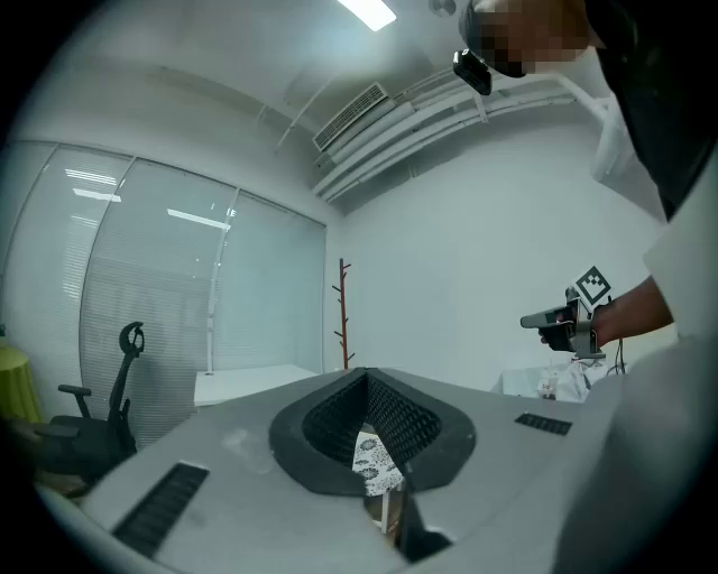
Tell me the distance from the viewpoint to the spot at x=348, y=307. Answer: 1.93 m
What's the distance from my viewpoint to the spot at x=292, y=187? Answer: 1.68 m
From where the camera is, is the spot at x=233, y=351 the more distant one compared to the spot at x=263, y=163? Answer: No
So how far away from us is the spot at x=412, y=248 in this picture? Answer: 1.51 m
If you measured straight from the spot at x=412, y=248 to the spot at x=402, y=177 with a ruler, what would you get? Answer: 0.89 m
